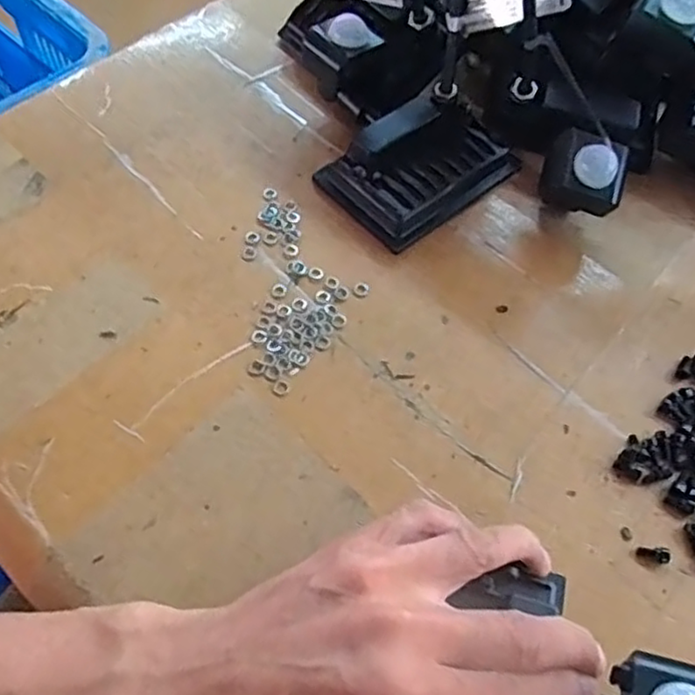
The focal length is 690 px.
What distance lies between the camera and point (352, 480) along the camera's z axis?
31.9 cm

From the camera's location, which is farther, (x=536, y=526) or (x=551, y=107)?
(x=551, y=107)

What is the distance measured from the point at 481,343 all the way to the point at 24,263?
0.806 ft

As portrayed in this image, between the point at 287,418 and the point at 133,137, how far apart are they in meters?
0.209

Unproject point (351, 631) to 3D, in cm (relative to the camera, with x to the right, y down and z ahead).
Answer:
(0.1, 9.1, 22.0)

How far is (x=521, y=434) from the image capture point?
33.5 centimetres

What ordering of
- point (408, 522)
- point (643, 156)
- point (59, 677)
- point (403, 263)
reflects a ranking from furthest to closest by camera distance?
point (643, 156) → point (403, 263) → point (408, 522) → point (59, 677)

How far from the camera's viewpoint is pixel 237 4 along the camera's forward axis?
496mm

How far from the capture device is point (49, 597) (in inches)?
11.20

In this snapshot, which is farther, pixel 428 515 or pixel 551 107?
pixel 551 107

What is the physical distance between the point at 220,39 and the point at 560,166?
25.4cm

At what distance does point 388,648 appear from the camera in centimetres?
21.3

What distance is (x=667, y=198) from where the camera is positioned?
1.394 ft

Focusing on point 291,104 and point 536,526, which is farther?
point 291,104

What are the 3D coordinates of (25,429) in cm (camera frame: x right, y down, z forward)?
(-14.8, 3.8, 31.7)

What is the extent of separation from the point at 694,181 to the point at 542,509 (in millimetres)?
247

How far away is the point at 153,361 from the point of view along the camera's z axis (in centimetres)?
34.2

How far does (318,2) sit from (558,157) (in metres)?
0.194

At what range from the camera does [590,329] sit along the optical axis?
37.1cm

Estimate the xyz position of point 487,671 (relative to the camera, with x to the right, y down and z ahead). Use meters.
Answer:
(0.046, 0.107, 0.227)

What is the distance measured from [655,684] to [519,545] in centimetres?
6.3

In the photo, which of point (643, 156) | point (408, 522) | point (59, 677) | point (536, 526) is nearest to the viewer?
point (59, 677)

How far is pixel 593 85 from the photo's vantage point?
424 millimetres
